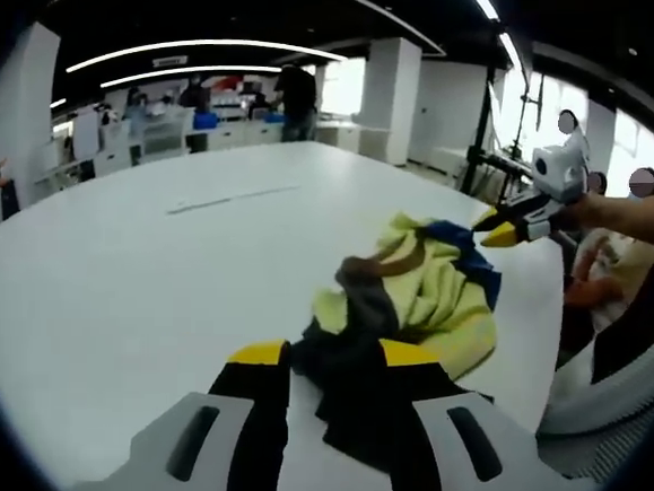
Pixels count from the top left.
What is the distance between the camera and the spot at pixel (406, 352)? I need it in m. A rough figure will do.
0.09

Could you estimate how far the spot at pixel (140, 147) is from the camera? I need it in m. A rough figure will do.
1.49

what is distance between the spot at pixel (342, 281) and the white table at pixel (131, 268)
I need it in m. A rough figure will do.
0.27

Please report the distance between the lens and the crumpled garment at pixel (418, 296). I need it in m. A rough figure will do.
0.22

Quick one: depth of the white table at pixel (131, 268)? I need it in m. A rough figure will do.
0.24

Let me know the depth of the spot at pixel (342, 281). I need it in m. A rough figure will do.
0.21

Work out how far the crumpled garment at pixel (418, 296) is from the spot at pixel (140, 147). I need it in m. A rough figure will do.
2.31

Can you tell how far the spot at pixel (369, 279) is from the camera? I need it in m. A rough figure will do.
0.21

